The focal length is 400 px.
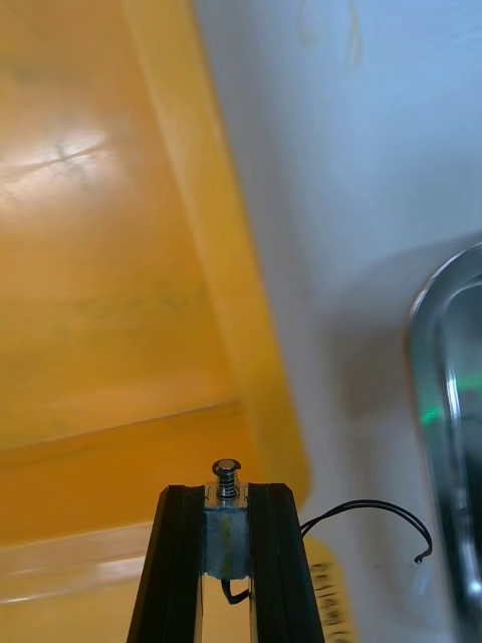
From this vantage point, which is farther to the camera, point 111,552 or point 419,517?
point 419,517

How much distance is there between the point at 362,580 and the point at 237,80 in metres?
0.285

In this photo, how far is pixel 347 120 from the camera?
0.161 meters

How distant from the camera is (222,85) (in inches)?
6.25

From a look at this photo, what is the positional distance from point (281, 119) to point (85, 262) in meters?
0.107

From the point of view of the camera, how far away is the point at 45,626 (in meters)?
0.265

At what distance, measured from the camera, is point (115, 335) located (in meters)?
0.194

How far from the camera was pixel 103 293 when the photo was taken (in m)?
0.187

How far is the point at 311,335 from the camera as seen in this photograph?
0.192 metres

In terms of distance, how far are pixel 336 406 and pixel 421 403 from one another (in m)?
0.042

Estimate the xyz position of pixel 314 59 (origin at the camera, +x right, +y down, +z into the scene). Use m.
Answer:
(0.033, -0.099, 0.154)

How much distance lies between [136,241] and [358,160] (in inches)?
4.06

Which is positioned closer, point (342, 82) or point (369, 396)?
point (342, 82)

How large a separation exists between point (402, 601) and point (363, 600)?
2.4cm

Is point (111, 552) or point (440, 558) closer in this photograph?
point (111, 552)

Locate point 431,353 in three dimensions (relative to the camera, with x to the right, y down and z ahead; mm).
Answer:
(96, 20, 189)

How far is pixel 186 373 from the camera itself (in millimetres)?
200

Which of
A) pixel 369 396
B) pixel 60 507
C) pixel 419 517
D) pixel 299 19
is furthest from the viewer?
pixel 419 517

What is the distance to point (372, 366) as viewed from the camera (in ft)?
0.643

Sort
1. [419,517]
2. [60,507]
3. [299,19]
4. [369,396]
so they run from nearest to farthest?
1. [299,19]
2. [60,507]
3. [369,396]
4. [419,517]

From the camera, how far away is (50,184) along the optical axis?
172mm

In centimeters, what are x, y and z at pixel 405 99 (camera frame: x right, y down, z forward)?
(7.0, -8.5, 15.7)

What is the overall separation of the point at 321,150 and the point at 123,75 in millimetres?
86
